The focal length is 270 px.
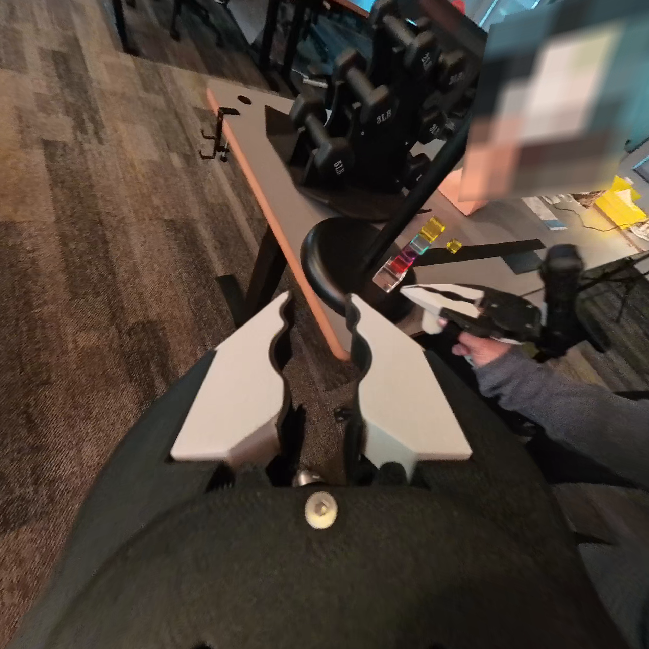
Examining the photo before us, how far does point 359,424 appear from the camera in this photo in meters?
0.08

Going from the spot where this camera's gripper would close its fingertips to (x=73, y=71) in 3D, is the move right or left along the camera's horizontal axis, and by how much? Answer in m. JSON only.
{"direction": "left", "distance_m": 1.370}

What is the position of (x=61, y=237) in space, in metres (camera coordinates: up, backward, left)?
(0.326, -1.023, 0.989)

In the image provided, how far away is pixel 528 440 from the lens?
683 mm

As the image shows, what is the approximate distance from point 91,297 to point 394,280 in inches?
42.14

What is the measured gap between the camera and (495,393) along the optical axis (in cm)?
34.1

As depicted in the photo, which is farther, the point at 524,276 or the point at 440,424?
the point at 524,276

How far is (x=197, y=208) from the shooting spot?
1358mm

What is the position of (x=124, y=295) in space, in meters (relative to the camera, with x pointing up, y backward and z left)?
(0.109, -1.013, 0.744)

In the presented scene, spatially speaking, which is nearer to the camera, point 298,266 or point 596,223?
point 298,266

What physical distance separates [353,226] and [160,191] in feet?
4.05

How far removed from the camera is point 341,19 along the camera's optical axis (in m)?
4.07

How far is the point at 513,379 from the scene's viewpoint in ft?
1.05

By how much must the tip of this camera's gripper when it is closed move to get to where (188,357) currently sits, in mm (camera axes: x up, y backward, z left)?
(-137, -843, 496)

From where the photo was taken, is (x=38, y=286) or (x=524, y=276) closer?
(x=524, y=276)

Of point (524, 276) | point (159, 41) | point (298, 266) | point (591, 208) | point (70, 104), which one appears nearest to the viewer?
point (298, 266)

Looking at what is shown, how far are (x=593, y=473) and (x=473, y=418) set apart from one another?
735 millimetres

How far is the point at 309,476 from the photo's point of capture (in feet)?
3.09

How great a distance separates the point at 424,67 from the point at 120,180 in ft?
4.58

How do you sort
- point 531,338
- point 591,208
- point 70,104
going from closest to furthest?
1. point 531,338
2. point 70,104
3. point 591,208

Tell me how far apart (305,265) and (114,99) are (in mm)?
1915

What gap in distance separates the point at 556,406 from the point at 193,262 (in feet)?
4.18

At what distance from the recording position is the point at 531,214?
118.3 cm

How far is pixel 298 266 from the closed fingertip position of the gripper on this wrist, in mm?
343

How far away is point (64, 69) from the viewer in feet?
4.80

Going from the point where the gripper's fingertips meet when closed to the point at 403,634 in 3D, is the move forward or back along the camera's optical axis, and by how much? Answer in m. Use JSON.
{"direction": "back", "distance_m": 0.115}

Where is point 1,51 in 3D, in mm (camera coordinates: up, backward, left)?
(1361, -1356, 1610)
